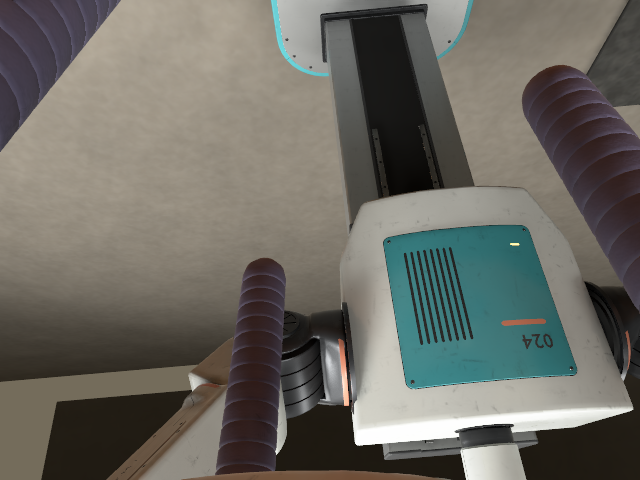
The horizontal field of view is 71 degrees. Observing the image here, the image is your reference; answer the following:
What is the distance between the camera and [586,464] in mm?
5242

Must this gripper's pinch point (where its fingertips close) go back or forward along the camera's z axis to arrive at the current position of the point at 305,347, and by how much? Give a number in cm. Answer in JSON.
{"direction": "forward", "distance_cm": 39.3}

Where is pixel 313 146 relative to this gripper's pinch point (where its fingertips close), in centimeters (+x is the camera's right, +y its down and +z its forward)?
(-2.6, -36.4, 179.0)

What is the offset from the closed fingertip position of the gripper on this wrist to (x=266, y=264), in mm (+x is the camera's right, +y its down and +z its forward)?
(-19, 43, 35)

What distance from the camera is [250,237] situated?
2.560 meters

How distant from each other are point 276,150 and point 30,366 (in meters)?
4.004

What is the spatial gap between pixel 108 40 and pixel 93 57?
93 millimetres

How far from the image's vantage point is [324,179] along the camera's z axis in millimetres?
2135

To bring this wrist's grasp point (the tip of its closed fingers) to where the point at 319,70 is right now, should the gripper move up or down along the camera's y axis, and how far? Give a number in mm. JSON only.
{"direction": "up", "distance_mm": 439}

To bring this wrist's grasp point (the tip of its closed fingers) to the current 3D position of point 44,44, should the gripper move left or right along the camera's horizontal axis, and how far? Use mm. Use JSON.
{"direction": "left", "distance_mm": 36}

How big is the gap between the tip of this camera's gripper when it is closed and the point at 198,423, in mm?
366

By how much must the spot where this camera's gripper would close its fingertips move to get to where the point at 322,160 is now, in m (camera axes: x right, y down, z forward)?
(0.013, -0.320, 1.875)

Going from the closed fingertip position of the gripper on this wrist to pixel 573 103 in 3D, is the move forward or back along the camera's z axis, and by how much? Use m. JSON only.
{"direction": "back", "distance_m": 0.032}

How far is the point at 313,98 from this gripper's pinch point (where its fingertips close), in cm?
163.2

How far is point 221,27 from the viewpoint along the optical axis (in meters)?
1.411

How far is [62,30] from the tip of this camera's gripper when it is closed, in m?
0.080

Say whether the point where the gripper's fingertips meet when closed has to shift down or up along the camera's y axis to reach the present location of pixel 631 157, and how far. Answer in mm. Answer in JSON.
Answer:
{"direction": "down", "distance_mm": 18}

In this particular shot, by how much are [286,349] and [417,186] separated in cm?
46.6

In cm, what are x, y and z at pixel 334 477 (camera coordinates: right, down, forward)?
(0.1, 2.1, 4.0)

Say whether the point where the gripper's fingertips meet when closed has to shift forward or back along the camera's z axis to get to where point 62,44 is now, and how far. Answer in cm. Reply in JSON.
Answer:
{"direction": "back", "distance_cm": 7.1}
